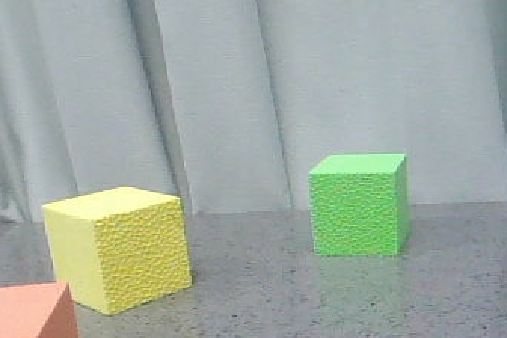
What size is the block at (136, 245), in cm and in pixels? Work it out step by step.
True span: about 8.4 cm
Edge pixels: (53, 264), (184, 235)
Span in the image = sqrt((184 - 53)^2 + (264 - 235)^2) = 134 px
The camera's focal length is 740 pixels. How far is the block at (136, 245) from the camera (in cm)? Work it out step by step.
Distance from the camera = focal length * true span / span in the image = 740 * 8.4 / 134 = 46.4 cm
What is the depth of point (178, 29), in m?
0.592
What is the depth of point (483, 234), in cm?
55.4
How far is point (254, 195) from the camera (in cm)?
64.9
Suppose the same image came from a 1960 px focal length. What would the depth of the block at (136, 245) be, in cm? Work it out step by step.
Distance from the camera = focal length * true span / span in the image = 1960 * 8.4 / 134 = 122.9 cm
